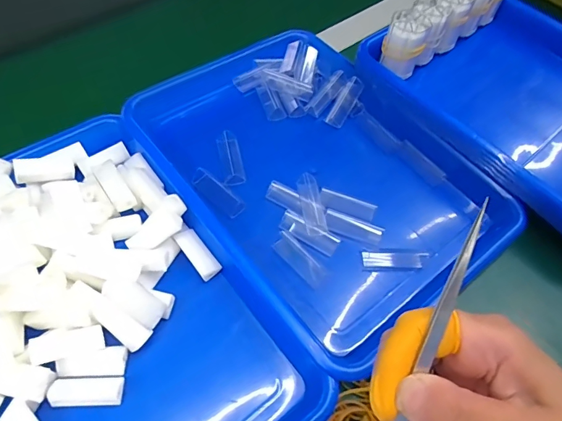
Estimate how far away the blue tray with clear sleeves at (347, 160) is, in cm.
41.2
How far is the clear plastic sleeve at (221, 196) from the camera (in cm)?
37.8
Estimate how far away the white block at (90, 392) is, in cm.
28.7
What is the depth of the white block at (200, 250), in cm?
35.0
